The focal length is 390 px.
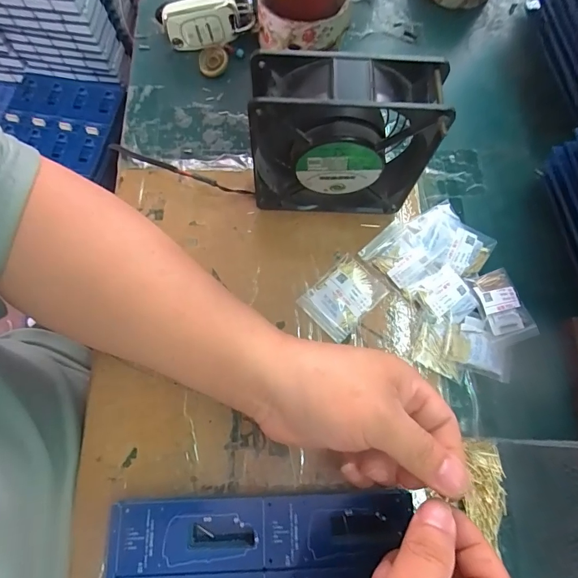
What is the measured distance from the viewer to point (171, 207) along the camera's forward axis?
0.33m

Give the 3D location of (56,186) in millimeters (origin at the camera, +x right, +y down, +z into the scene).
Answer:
(-151, -67, 250)

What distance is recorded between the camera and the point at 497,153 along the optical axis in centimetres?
35.4

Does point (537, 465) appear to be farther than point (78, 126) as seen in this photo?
No

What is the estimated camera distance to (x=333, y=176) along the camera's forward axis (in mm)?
277

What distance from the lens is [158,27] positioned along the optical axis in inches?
14.78

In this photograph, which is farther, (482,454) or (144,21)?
(144,21)

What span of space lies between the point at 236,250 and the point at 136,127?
6.01 inches

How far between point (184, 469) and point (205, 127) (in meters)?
0.28

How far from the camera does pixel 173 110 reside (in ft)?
1.17

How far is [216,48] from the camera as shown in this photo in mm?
360

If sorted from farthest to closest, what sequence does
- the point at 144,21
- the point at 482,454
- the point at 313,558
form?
1. the point at 144,21
2. the point at 482,454
3. the point at 313,558

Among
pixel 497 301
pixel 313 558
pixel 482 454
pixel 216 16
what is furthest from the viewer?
pixel 216 16

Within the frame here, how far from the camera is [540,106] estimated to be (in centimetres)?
36.5

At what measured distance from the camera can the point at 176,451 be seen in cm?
27.5

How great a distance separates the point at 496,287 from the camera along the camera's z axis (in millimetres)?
308

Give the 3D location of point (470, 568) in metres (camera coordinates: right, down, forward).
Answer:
(0.090, 0.138, 0.191)

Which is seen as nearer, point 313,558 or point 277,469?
point 313,558

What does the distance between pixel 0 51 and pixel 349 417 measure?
2.743 ft

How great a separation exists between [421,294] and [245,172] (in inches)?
7.10

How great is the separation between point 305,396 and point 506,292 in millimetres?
202

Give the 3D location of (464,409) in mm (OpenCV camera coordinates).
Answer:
(131, 90, 288)

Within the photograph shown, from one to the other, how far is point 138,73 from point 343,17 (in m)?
0.20
